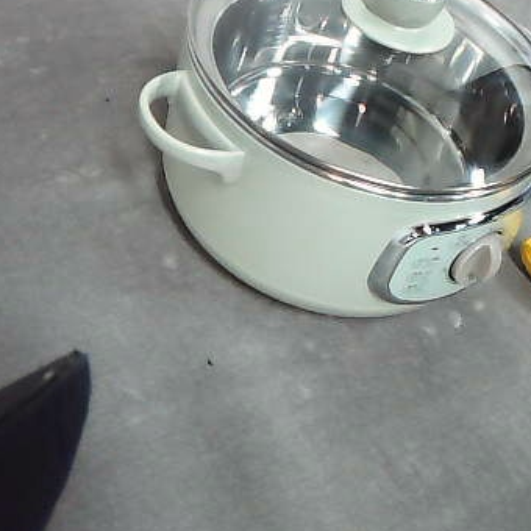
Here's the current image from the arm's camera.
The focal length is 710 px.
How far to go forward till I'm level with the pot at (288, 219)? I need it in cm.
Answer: It's 25.2 cm.
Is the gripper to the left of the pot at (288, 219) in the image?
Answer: No
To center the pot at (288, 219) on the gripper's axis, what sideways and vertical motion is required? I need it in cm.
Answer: You'd move 2.2 cm to the left and 6.1 cm down.
